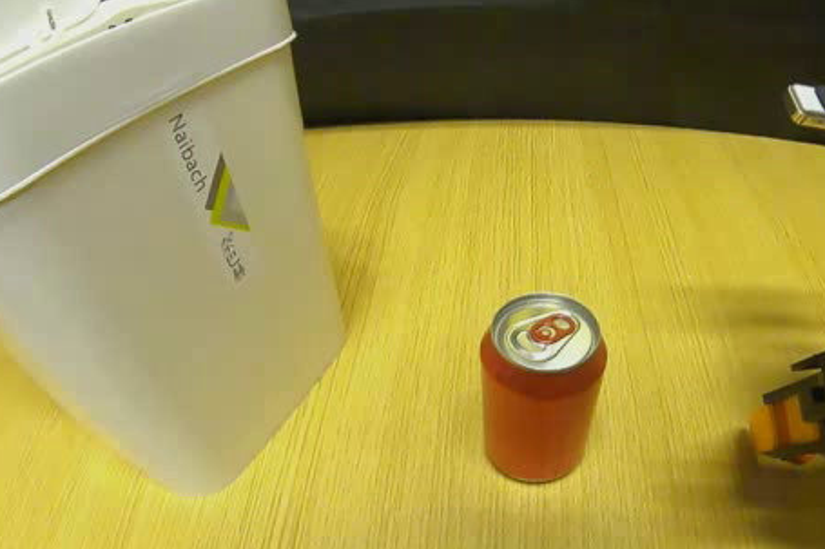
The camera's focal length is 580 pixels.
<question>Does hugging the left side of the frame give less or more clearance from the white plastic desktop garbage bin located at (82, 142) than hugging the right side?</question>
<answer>less</answer>
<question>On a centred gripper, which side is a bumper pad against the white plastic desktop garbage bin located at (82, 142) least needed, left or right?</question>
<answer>right</answer>
